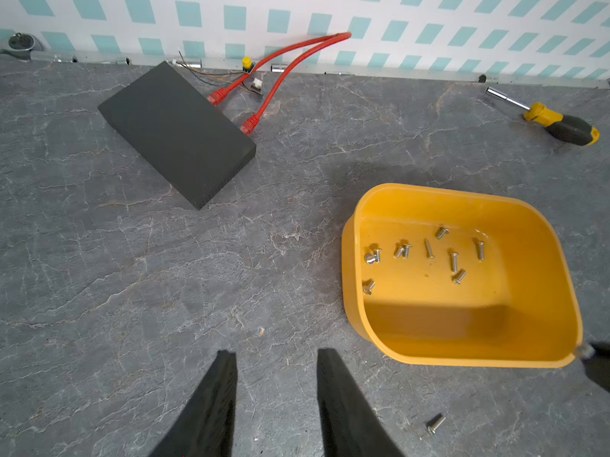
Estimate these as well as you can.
Query: If the end effector should aim straight at the black block at x=176, y=130, what in-plane move is needed (cm)? Answer in JSON. Count right and up as positive.
Result: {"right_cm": -11.1, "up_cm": 4.3}
Query: How far must I push the gripper forward so the fingertips line up with the black block at x=176, y=130 (cm)? Answer in JSON.
Result: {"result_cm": 24.7}
